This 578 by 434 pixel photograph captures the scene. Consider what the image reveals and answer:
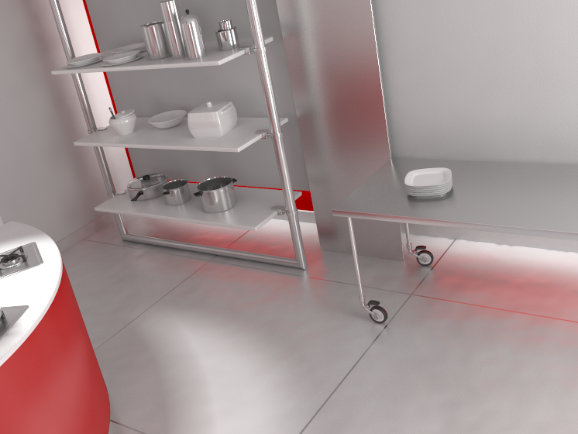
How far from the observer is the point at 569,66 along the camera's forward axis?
131 inches

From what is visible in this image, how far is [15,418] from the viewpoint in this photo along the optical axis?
7.95ft

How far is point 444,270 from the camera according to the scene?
411cm

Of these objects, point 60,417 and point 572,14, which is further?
point 572,14

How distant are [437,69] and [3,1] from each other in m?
3.10

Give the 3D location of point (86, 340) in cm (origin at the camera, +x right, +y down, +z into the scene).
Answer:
(-93, 57, 313)

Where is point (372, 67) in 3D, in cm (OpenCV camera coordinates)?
(46, -83, 381)

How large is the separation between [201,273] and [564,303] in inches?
88.1

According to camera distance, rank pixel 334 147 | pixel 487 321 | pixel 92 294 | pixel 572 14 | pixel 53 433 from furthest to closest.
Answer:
pixel 92 294 → pixel 334 147 → pixel 487 321 → pixel 572 14 → pixel 53 433

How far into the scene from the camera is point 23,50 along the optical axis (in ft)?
16.2

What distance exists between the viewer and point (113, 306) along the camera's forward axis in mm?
4412

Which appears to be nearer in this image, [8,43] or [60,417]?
[60,417]

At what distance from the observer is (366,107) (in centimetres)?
395

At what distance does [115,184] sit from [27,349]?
11.2 ft

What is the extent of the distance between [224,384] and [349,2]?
83.4 inches

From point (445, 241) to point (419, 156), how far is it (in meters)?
0.72

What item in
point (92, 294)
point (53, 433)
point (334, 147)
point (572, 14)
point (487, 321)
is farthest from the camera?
point (92, 294)

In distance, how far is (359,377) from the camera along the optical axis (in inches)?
132

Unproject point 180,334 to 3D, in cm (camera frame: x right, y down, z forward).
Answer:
(-63, 68, 397)

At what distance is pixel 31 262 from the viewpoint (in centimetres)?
307

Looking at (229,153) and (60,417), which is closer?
(60,417)

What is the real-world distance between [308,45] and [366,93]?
0.44m

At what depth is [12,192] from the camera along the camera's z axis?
4.97m
